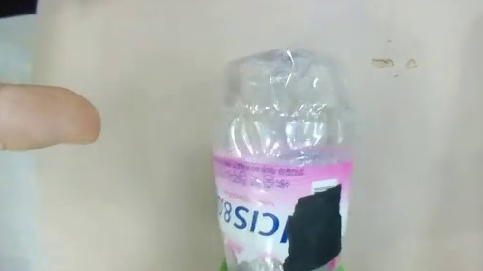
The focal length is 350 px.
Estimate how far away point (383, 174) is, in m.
0.159
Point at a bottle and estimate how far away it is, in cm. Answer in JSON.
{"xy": [282, 153], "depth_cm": 10.5}
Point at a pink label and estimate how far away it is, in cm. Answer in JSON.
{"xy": [259, 194], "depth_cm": 10.8}
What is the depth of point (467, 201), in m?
0.162
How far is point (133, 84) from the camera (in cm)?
14.9
